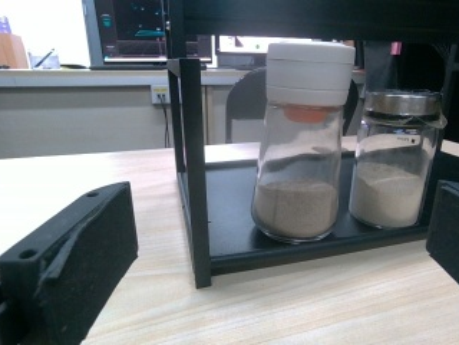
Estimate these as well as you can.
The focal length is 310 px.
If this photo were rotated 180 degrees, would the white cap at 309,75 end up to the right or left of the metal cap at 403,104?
right
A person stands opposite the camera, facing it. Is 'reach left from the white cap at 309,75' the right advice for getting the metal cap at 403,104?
yes
